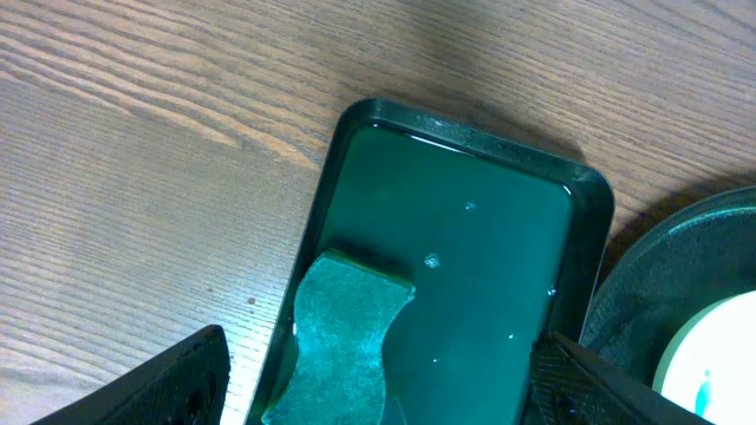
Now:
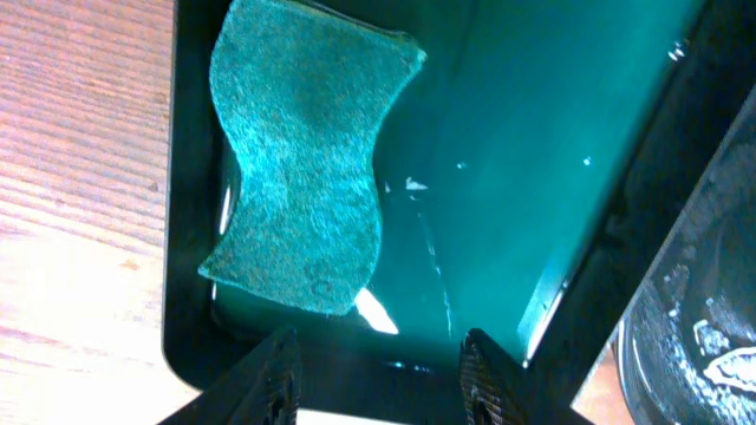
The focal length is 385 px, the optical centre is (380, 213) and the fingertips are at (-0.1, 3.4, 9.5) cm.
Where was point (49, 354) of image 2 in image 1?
out of view
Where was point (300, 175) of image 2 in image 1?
[341, 356]
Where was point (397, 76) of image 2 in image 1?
[400, 300]
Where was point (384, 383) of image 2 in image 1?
out of view
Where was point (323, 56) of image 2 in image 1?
[361, 289]
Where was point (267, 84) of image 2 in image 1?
[329, 302]
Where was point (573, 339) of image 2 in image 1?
out of view
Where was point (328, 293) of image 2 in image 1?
out of view
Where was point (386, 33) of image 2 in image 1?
[396, 279]
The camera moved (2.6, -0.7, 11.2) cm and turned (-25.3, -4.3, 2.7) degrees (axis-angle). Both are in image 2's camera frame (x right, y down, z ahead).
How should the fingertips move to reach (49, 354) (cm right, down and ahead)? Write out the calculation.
Match in image 1: out of view, so can't triangulate
Depth by eye ~ 21.7 cm
Right of the camera ~ -19.0 cm
Down from the camera ~ 8.1 cm
Offset = (right, down, depth) - fingertips = (-19.0, 8.1, 21.7) - (-0.1, 3.4, 9.5) = (-18.9, 4.7, 12.2) cm
Would closing now pinch that exact spot? no
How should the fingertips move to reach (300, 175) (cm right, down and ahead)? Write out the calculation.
Match in image 1: (341, 356)
Lens distortion: small
Without the rotation = (341, 356) rotated by (25.3, 4.3, -2.7) degrees = (374, 180)
Parallax in x = 374 - 300 = 74 px
Pixels from centre = 374 - 380 = -6 px
Depth = (focal length * move right - pixels from centre * move ahead) / parallax = (385 * 2.6 - (-6) * 11.2) / 74 = (1001 - (-67.2)) / 74 = 1068.2 / 74 = 14.4 cm
Right of the camera = (x - centre x) * depth / focal length = (300 - 380) * 14.4 / 385 = -3.0 cm
Down from the camera = (y - centre y) * depth / focal length = (175 - 213) * 14.4 / 385 = -1.4 cm
Offset = (right, down, depth) - fingertips = (-3.0, -1.4, 14.4) - (-0.1, 3.4, 9.5) = (-2.9, -4.8, 4.9) cm
Would closing now pinch that exact spot? no
